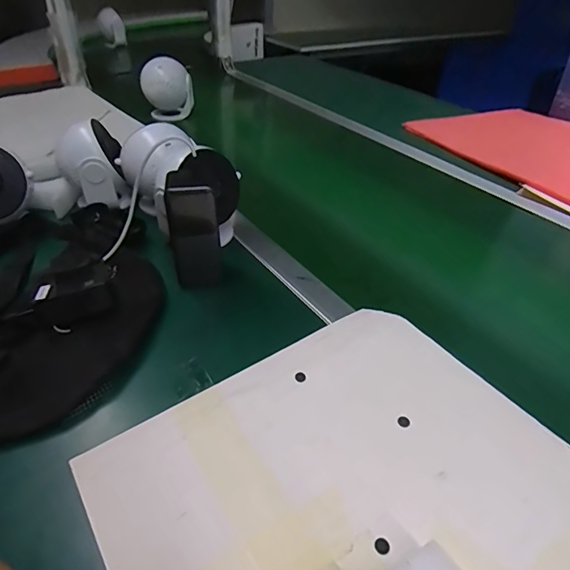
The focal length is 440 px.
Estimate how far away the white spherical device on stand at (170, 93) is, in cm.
97.5
